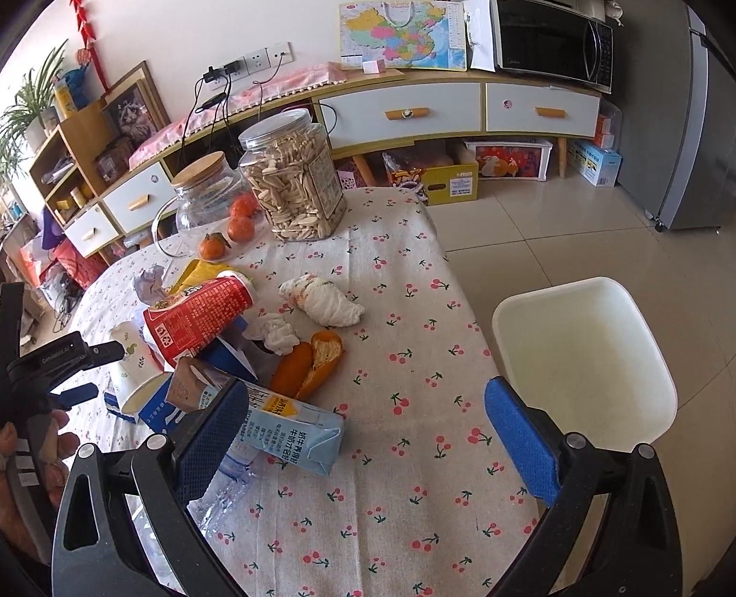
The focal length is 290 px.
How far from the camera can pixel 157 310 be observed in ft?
0.589

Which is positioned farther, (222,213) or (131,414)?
(222,213)

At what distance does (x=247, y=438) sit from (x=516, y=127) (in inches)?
40.44

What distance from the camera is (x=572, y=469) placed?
2.01 inches

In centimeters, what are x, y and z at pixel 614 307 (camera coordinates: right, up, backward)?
(34.2, -1.1, -29.6)

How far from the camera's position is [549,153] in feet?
2.686

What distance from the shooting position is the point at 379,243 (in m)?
0.331

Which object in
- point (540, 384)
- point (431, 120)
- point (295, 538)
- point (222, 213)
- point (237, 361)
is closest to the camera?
point (295, 538)

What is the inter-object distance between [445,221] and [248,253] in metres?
0.624

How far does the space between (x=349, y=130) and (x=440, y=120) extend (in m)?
0.274

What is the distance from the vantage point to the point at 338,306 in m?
0.256

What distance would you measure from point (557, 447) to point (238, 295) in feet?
0.672

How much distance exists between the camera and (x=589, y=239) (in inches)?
27.25

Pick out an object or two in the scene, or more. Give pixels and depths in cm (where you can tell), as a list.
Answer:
- wooden lid [199, 170]: 30.1 cm
- white bin [585, 365]: 38.1 cm
- sideboard [415, 111]: 70.7 cm
- light-blue milk carton [292, 436]: 15.5 cm
- microwave [552, 40]

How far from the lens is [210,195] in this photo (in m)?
0.321

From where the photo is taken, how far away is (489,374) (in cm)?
22.0

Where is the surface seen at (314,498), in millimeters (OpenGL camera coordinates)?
(-39, -147, -176)
